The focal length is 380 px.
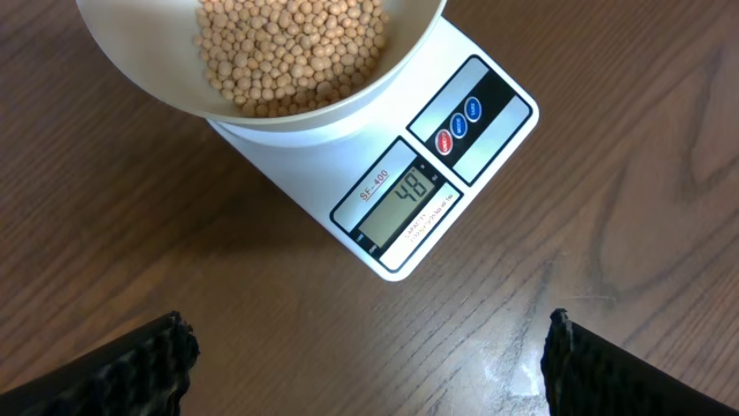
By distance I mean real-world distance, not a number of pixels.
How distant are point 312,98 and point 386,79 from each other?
0.230 ft

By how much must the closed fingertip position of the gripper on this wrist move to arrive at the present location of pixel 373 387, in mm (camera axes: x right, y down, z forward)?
(1, 82, 146)

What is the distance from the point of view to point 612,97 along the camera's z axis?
0.26 m

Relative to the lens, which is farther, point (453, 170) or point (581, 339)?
point (453, 170)

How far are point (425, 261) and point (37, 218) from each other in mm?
263

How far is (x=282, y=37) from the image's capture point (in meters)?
0.21

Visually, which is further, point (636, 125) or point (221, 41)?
point (636, 125)

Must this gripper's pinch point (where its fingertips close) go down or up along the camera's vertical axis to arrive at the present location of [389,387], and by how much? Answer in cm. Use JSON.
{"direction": "down", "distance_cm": 8.2}

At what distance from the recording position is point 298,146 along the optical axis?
0.769 feet

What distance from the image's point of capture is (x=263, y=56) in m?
0.21

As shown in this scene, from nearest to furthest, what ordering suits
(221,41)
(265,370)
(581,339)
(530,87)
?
1. (581,339)
2. (221,41)
3. (265,370)
4. (530,87)

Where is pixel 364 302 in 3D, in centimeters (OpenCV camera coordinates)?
(-0.6, 6.2, 24.7)

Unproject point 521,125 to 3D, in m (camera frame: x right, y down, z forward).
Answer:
(0.098, -0.055, 0.248)

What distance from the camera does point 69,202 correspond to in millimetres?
252

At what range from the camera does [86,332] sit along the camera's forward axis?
24.3 centimetres

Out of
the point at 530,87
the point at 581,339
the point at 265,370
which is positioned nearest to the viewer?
the point at 581,339

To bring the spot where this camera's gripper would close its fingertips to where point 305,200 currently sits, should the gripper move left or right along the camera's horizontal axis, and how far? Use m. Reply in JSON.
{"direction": "left", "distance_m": 0.041}

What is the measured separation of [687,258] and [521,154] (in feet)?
0.43

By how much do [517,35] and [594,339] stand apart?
0.807 ft

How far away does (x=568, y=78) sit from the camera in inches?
10.41

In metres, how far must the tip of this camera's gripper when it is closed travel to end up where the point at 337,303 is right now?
0.16

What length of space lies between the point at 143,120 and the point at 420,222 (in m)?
0.20

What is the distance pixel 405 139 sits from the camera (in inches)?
9.41

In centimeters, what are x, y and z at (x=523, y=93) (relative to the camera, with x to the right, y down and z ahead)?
(10.0, -7.7, 25.0)

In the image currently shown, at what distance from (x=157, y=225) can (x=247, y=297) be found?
0.257ft

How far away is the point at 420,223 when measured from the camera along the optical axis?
0.24 m
